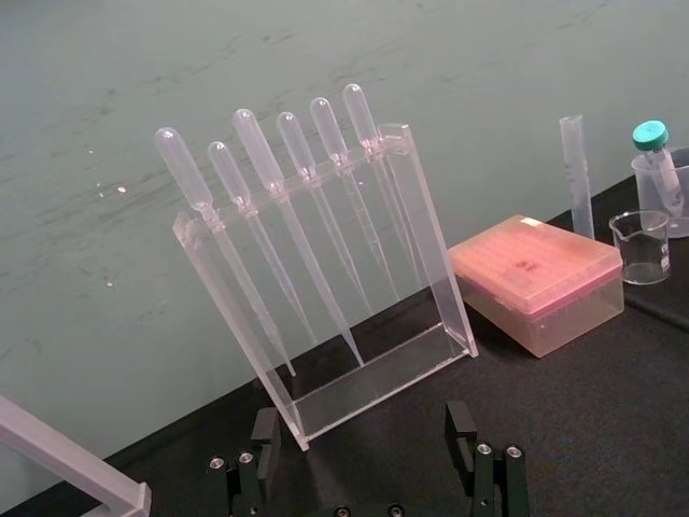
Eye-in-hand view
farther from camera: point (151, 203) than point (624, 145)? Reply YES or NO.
NO
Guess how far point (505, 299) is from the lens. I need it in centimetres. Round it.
30 cm
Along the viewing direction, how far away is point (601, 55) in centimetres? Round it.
66 cm
